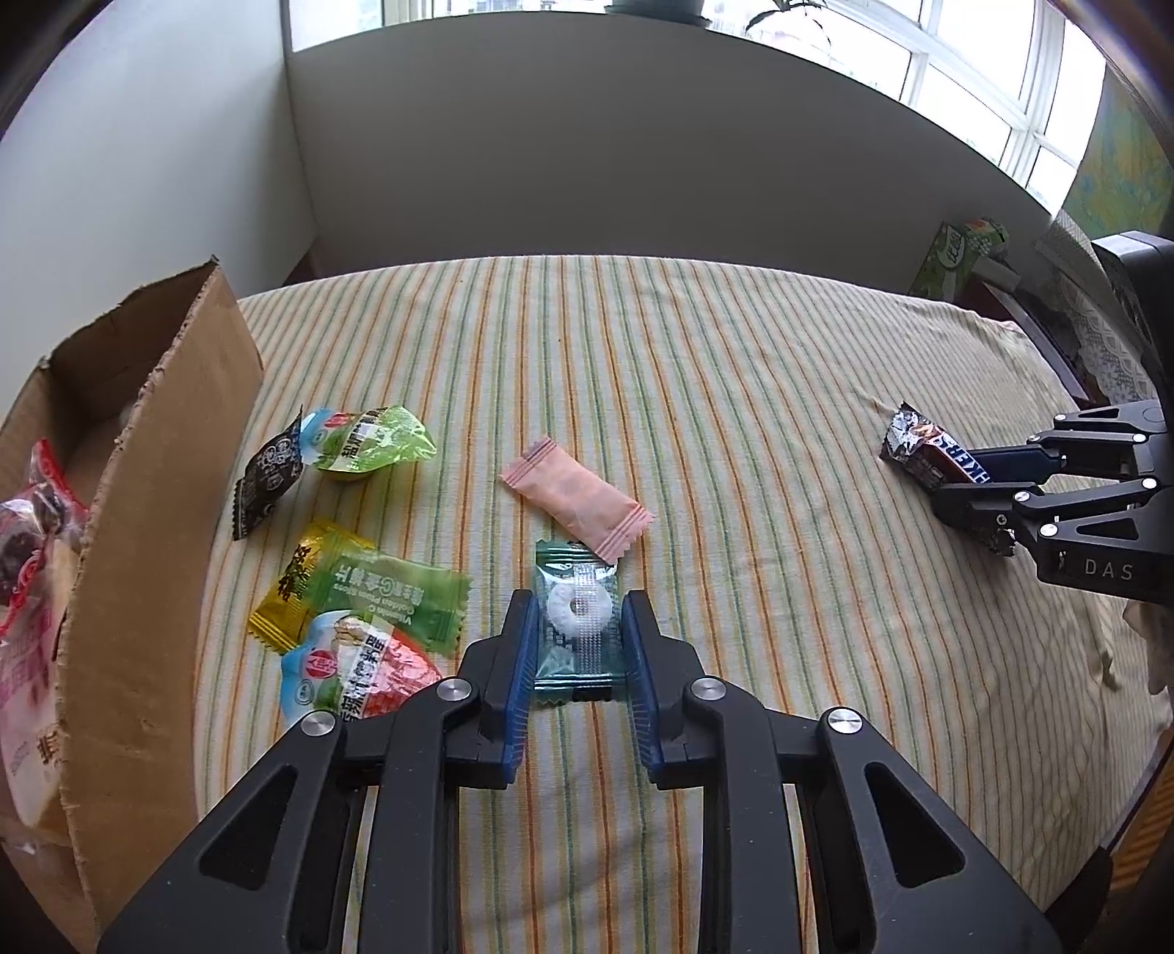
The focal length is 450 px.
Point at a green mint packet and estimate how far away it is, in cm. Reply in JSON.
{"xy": [422, 601], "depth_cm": 12.0}
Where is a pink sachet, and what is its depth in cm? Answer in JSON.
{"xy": [596, 514], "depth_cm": 13.9}
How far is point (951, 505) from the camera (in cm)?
14.2
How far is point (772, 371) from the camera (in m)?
0.189
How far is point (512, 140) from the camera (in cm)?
46.7
